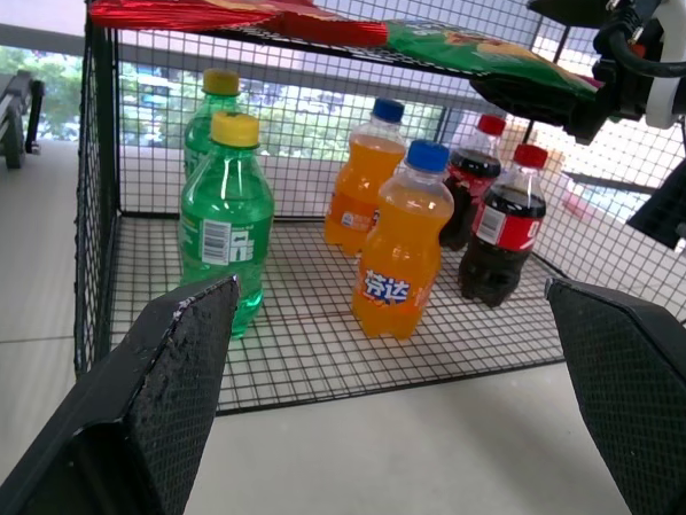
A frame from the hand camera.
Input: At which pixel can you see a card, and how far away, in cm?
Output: No card in this image
